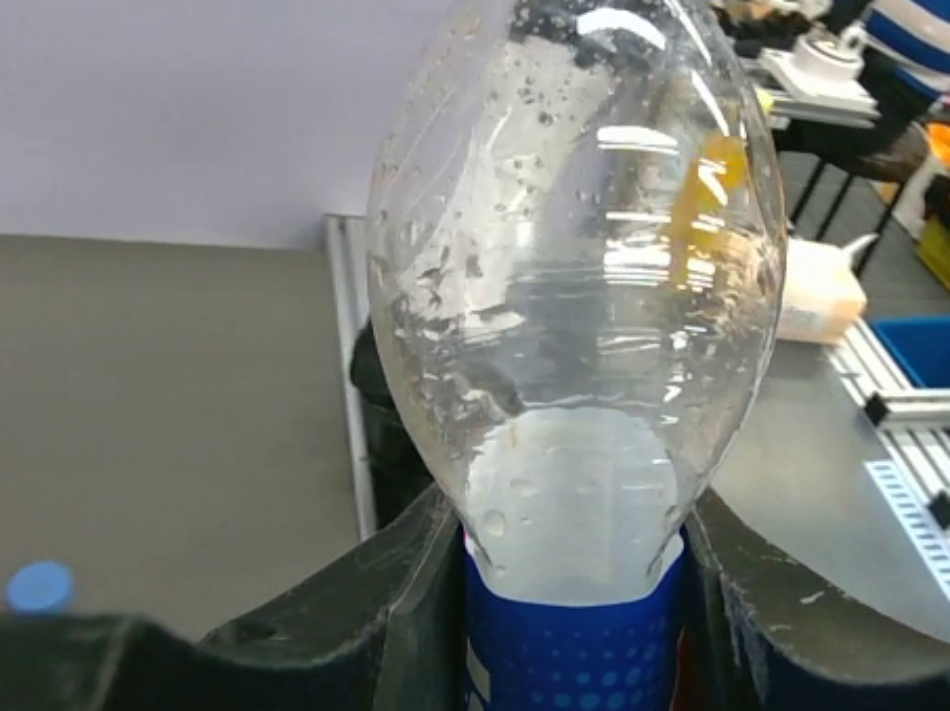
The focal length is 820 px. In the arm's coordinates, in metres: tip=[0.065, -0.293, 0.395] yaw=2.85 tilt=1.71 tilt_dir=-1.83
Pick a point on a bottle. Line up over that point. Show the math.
Bottle: at (577, 198)
Going straight down, the gripper lands at: (571, 478)
Offset right in the image ≈ -0.015 m
Offset up in the image ≈ -0.019 m (as if seen from straight overhead; perspective puts the point's pixel above the landing spot)
Image right, in the arm's axes = (cos(yaw), sin(yaw)) = (cos(2.85), sin(2.85)) = (-0.958, 0.287)
Image up, in the arm's axes = (-sin(yaw), cos(yaw)) = (-0.287, -0.958)
Move = offset right × image right + offset up × image up = -0.015 × (-0.958, 0.287) + (-0.019) × (-0.287, -0.958) = (0.020, 0.014) m
New position = tip + move = (0.065, -0.293) + (0.020, 0.014) = (0.085, -0.279) m
Length of the move = √(0.020² + 0.014²) = 0.024 m
Lined up to begin with (within 0.02 m)? 0.024 ≥ 0.02, so no
